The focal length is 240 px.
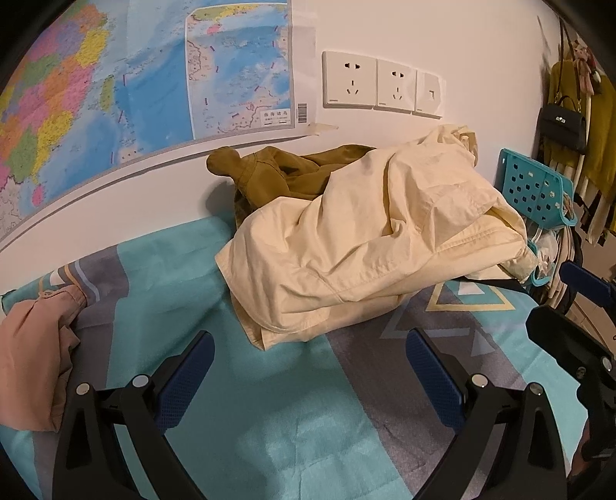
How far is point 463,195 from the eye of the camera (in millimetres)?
185

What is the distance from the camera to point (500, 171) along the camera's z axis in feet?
1.628

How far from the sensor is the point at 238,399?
0.161m

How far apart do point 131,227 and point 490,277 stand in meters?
0.520

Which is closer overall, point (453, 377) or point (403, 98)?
point (453, 377)

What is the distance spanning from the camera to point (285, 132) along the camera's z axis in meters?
0.291

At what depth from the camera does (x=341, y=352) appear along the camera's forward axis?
7.61 inches

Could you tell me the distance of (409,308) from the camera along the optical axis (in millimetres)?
226

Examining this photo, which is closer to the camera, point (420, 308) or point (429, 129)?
point (420, 308)

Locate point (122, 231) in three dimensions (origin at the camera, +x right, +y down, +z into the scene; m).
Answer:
(-0.299, -0.048, 0.294)

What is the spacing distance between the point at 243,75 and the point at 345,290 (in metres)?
0.289

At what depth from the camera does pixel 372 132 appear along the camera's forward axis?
32.6 centimetres

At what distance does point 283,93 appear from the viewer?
25.4 centimetres

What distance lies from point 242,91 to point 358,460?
398 mm

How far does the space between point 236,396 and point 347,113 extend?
37.2 cm

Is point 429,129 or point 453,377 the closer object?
point 453,377

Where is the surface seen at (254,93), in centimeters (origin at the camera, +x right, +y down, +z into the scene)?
(-6.8, -21.8, 24.6)

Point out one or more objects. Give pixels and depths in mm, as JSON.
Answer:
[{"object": "bedsheet", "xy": [293, 431], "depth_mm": 141}]
